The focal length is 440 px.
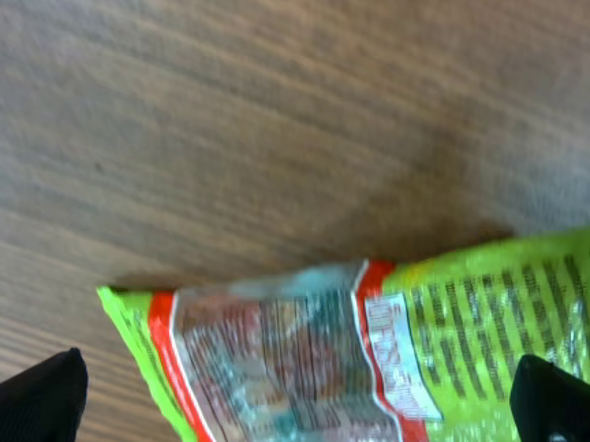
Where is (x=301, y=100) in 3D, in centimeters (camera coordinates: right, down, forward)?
(0.2, -3.6, 13.0)

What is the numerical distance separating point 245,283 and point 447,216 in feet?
0.237

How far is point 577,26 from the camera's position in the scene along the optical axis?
118mm

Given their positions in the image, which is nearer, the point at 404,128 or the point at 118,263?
the point at 404,128

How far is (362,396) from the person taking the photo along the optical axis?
5.78 inches

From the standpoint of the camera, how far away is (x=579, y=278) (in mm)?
111

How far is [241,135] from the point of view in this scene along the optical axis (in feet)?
0.445

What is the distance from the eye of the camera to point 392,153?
0.445 feet

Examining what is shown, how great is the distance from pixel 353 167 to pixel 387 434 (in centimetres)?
9.2

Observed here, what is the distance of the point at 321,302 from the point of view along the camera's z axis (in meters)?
0.143

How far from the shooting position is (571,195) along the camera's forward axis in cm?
13.8

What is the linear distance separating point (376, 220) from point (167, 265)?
0.074 metres

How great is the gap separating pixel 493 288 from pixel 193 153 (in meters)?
0.096

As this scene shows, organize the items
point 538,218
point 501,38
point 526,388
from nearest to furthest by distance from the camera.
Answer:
point 526,388 → point 501,38 → point 538,218

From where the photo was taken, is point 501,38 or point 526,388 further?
point 501,38

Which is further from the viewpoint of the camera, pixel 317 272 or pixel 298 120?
pixel 317 272

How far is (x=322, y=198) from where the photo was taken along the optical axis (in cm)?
14.3

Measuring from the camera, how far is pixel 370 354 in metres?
0.139

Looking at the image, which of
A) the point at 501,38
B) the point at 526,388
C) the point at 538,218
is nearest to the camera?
the point at 526,388

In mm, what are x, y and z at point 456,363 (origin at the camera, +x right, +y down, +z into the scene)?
(47, 41, 129)

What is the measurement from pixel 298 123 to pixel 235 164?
24 mm

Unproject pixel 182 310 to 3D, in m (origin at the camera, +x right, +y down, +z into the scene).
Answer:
(-0.038, 0.030, 0.152)

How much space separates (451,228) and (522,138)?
3.5cm
